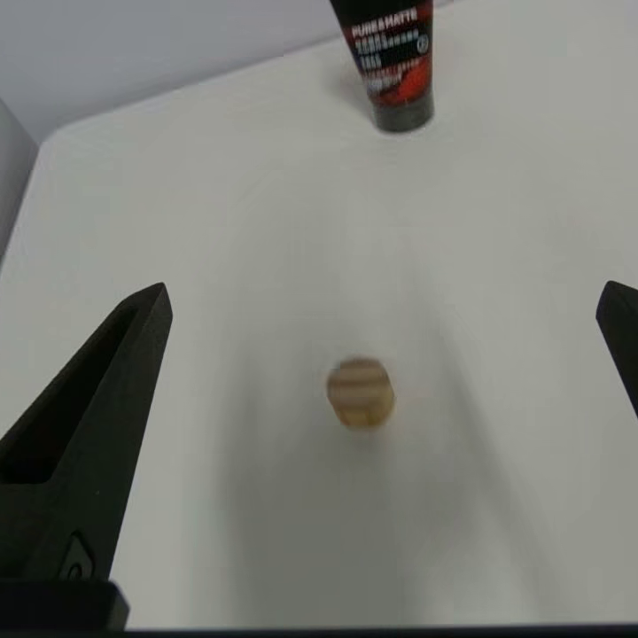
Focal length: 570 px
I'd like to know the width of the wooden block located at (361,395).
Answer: Probably around 0.031 metres.
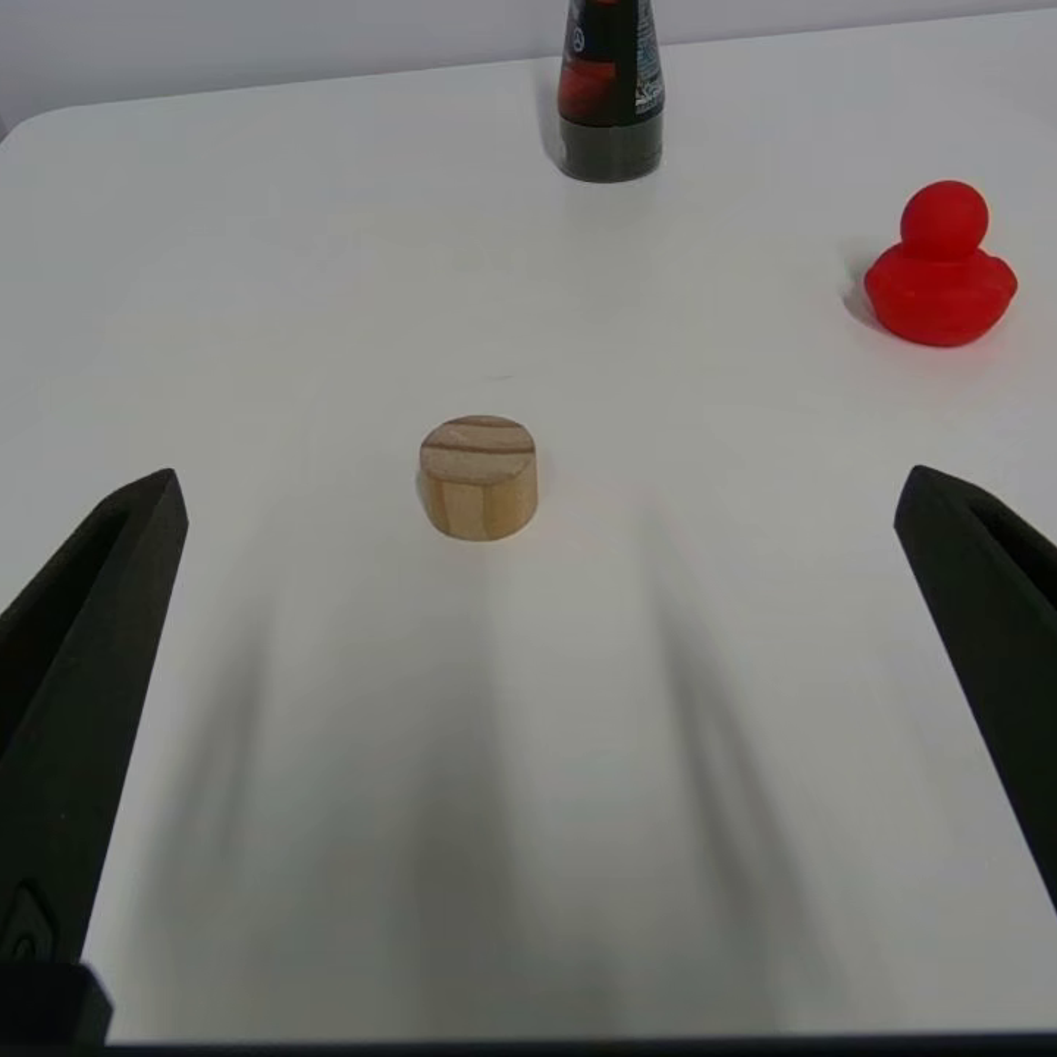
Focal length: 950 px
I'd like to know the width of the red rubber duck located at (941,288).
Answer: Probably around 0.039 metres.
